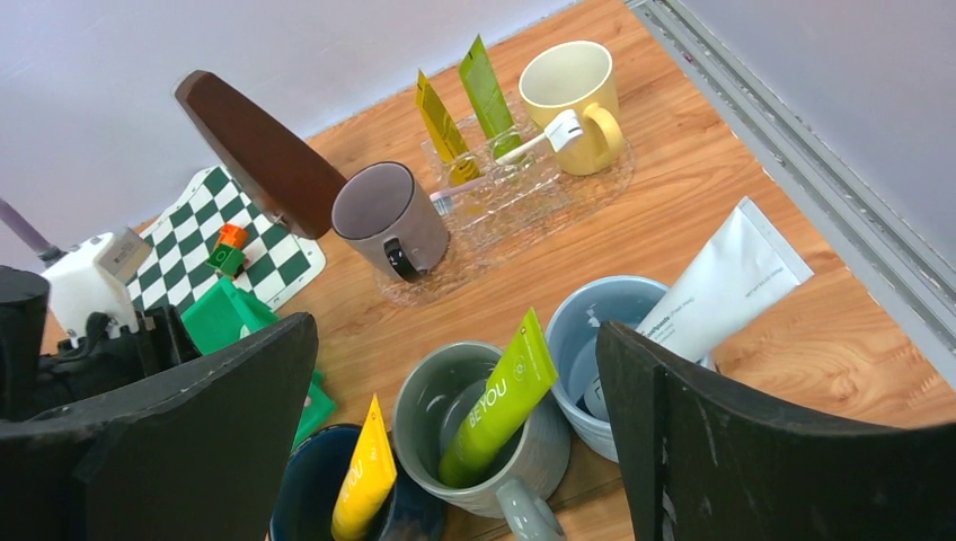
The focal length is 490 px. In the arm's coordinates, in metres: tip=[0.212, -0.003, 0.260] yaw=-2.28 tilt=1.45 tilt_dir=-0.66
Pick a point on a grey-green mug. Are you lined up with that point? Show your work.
Grey-green mug: at (530, 462)
Spot straight below the gripper: (587, 464)
Offset right in the picture ~ -0.020 m
Offset up in the picture ~ -0.012 m
Picture right, in the arm's axes = (cos(yaw), sin(yaw)) = (cos(-2.28), sin(-2.28)) = (-0.651, -0.759)
Picture up, in the arm's axes = (-sin(yaw), cos(yaw)) = (0.759, -0.651)
Move = offset right * picture right + offset up * picture up = -0.020 * (-0.651, -0.759) + (-0.012) * (0.759, -0.651) = (0.004, 0.023) m
New position = tip + move = (0.212, -0.003) + (0.004, 0.023) = (0.216, 0.020) m
Length of the move = sqrt(0.004**2 + 0.023**2) = 0.023 m
Lined up (within 0.02 m)? 0.023 >= 0.02, so no
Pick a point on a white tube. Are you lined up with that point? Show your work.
White tube: at (711, 287)
Spot straight below the gripper: (587, 464)
Offset right in the picture ~ 0.088 m
Offset up in the picture ~ 0.051 m
Picture right, in the arm's axes = (cos(yaw), sin(yaw)) = (cos(-2.28), sin(-2.28)) = (-0.651, -0.759)
Picture up, in the arm's axes = (-sin(yaw), cos(yaw)) = (0.759, -0.651)
Move = offset right * picture right + offset up * picture up = 0.088 * (-0.651, -0.759) + 0.051 * (0.759, -0.651) = (-0.019, -0.100) m
New position = tip + move = (0.212, -0.003) + (-0.019, -0.100) = (0.193, -0.103) m
Length of the move = sqrt((-0.019)**2 + (-0.100)**2) = 0.102 m
Lined up (within 0.02 m)? 0.102 >= 0.02, so no
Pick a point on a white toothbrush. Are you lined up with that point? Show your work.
White toothbrush: at (507, 158)
Spot straight below the gripper: (587, 464)
Offset right in the picture ~ -0.027 m
Offset up in the picture ~ 0.237 m
Picture right, in the arm's axes = (cos(yaw), sin(yaw)) = (cos(-2.28), sin(-2.28)) = (-0.651, -0.759)
Picture up, in the arm's axes = (-sin(yaw), cos(yaw)) = (0.759, -0.651)
Move = offset right * picture right + offset up * picture up = -0.027 * (-0.651, -0.759) + 0.237 * (0.759, -0.651) = (0.197, -0.134) m
New position = tip + move = (0.212, -0.003) + (0.197, -0.134) = (0.409, -0.137) m
Length of the move = sqrt(0.197**2 + (-0.134)**2) = 0.238 m
Lined up (within 0.02 m)? 0.238 >= 0.02, so no
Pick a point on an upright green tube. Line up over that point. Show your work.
Upright green tube: at (487, 95)
Spot straight below the gripper: (587, 464)
Offset right in the picture ~ -0.032 m
Offset up in the picture ~ 0.280 m
Picture right, in the arm's axes = (cos(yaw), sin(yaw)) = (cos(-2.28), sin(-2.28)) = (-0.651, -0.759)
Picture up, in the arm's axes = (-sin(yaw), cos(yaw)) = (0.759, -0.651)
Move = offset right * picture right + offset up * picture up = -0.032 * (-0.651, -0.759) + 0.280 * (0.759, -0.651) = (0.233, -0.158) m
New position = tip + move = (0.212, -0.003) + (0.233, -0.158) = (0.445, -0.161) m
Length of the move = sqrt(0.233**2 + (-0.158)**2) = 0.282 m
Lined up already (within 0.02 m)? 0.282 >= 0.02, so no
